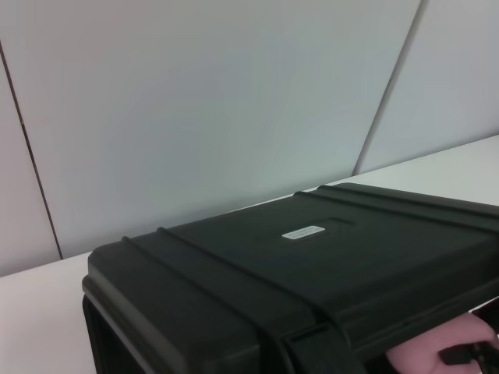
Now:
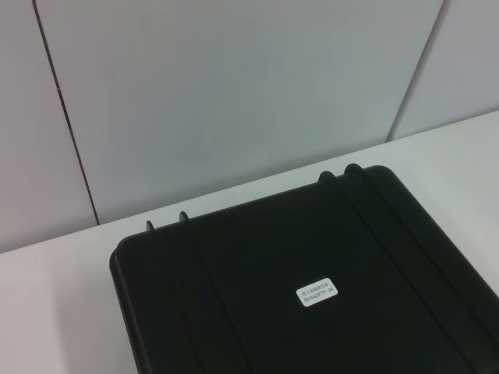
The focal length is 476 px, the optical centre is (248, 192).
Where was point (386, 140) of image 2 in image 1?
[352, 174]
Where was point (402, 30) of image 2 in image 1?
[365, 70]
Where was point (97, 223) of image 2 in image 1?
[61, 257]
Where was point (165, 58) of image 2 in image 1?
[133, 92]
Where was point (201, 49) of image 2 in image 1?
[169, 85]
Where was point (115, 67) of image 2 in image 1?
[81, 101]
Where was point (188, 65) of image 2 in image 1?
[156, 100]
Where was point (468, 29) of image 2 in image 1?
[428, 69]
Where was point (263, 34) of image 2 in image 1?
[230, 71]
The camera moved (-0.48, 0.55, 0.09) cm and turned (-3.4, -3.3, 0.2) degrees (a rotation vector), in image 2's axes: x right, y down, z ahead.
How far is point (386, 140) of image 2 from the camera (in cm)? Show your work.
Same point in image 1: (352, 174)
Lens distortion: small
Without the rotation = (352, 174) rotated by (3.4, 3.3, -0.2) degrees = (382, 145)
Parallax in y = 145 - 140 = 5 px, too small to triangulate
Depth by eye ≈ 66.0 cm
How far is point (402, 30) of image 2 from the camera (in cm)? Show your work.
Same point in image 1: (365, 70)
Lens distortion: small
Without the rotation = (365, 70) rotated by (3.4, 3.3, -0.2) degrees = (396, 37)
Parallax in y = 37 - 30 = 7 px, too small to triangulate
Depth by eye ≈ 51.7 cm
